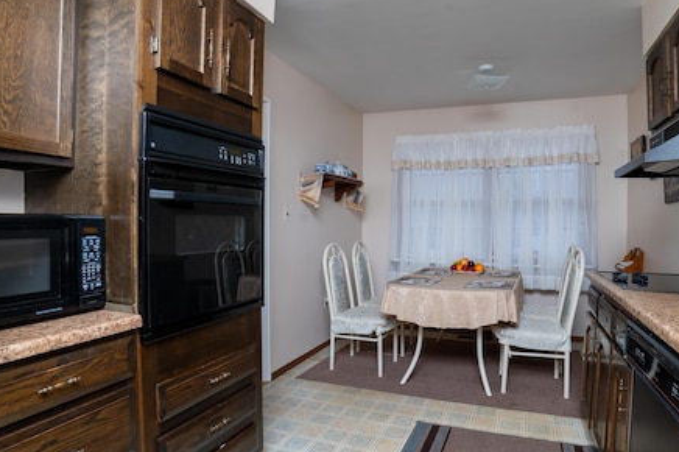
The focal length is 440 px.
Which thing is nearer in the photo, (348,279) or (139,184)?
(139,184)

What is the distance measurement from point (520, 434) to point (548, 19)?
2.44m

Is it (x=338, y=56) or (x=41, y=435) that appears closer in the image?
(x=41, y=435)

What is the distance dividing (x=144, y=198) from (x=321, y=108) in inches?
112

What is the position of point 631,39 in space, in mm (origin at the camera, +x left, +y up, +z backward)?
(-1989, 1271, -2943)

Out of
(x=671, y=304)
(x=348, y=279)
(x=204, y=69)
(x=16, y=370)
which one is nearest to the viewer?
(x=16, y=370)

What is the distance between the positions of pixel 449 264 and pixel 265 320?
2286mm

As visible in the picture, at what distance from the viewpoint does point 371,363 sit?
3.73 m

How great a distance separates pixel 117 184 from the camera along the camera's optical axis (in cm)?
157

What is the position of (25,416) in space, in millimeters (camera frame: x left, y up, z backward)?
(837, -505, -1227)

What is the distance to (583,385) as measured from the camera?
269cm

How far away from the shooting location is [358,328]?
3412 millimetres

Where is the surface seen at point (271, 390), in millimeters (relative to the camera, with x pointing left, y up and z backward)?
(471, -1138, -3190)

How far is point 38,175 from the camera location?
1731 mm

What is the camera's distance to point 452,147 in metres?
4.78

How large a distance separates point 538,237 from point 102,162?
13.5ft

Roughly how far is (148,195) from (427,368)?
279cm

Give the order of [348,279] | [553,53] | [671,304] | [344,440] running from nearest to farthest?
[671,304]
[344,440]
[553,53]
[348,279]

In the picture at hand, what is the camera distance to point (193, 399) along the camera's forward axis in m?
1.77

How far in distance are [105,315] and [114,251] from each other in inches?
8.6

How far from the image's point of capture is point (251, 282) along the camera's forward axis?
2.11m

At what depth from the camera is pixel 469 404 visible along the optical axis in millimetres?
2942

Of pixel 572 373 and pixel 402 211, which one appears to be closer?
pixel 572 373
